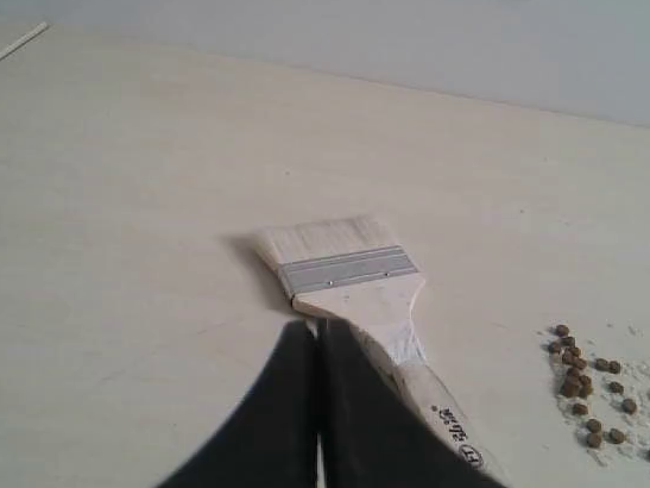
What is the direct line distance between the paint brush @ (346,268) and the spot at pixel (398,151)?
Close to 7.3 in.
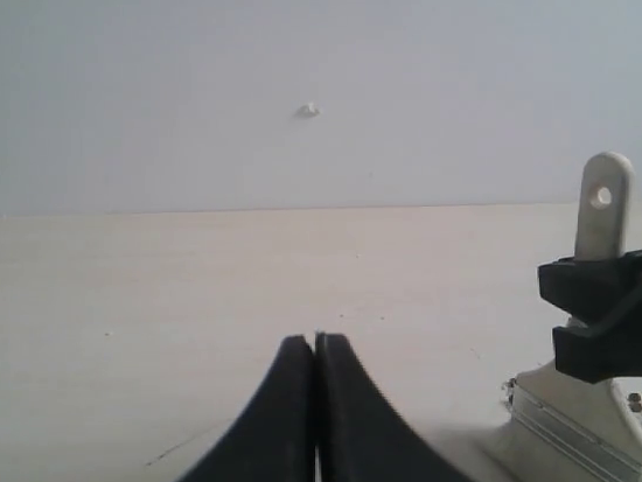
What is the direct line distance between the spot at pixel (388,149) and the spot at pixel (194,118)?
Close to 9.2 in.
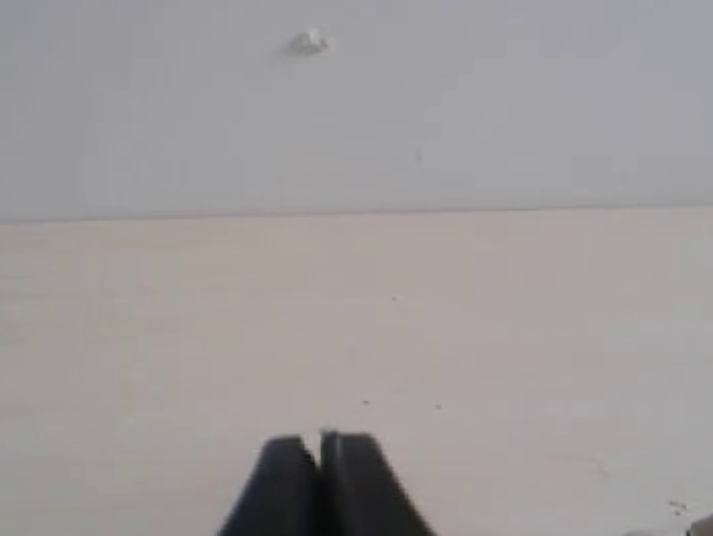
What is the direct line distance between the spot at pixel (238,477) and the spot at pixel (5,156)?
Close to 11.8 in.
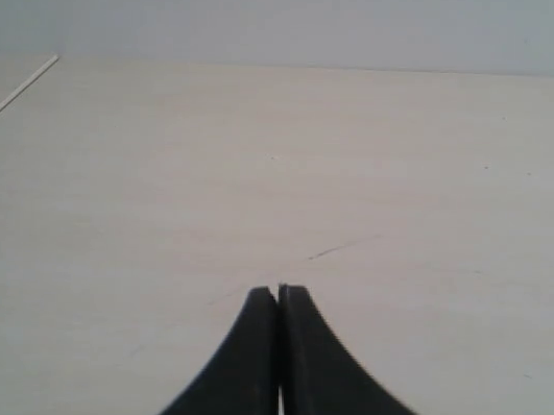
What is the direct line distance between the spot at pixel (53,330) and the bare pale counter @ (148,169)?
Close to 7.3 in.
